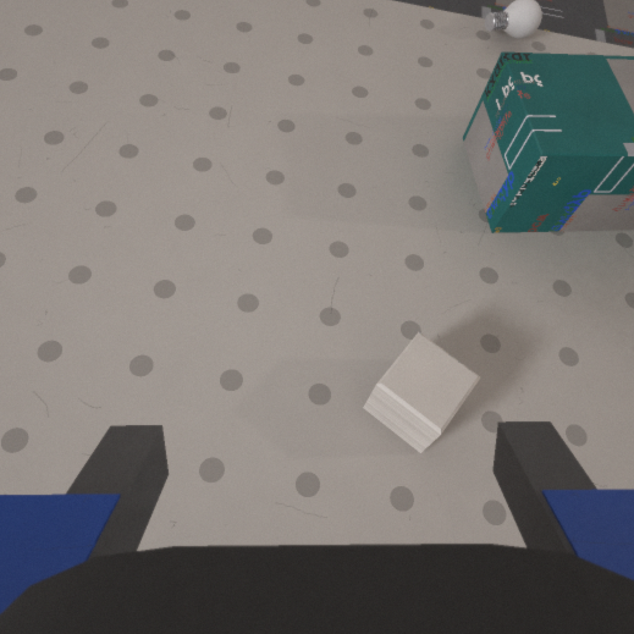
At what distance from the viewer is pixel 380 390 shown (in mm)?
234

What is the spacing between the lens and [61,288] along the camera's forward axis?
0.271 m

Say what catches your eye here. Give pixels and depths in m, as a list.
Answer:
- block (420,392): 0.232 m
- box (572,143): 0.268 m
- bulb (516,18): 0.384 m

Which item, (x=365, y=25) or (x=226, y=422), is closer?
(x=226, y=422)

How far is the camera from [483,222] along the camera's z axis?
320 millimetres

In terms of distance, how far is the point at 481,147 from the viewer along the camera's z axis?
12.71 inches

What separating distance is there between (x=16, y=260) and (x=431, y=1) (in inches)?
57.36

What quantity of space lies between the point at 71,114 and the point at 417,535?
28.8cm

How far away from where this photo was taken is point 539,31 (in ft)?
1.347

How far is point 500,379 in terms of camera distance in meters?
0.275

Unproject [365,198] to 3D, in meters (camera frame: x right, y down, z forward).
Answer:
(0.028, -0.067, 0.318)

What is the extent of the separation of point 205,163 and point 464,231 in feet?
0.493

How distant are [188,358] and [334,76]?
0.213m

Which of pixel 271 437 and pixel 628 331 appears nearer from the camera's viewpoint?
pixel 271 437

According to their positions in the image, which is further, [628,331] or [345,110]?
[345,110]

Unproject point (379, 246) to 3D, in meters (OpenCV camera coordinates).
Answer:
(0.034, -0.038, 0.304)

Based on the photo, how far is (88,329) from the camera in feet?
0.864

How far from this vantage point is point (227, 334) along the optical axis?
27.0cm
